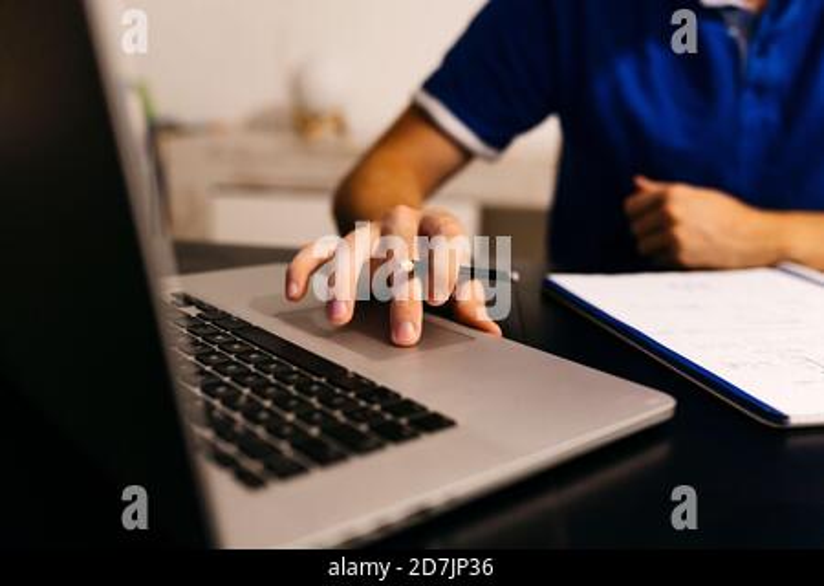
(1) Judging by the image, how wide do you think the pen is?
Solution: 0.009 m
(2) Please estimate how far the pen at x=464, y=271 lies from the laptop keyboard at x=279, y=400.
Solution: 0.291 m
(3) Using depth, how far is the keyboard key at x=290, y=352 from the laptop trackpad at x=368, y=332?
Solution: 0.076 m
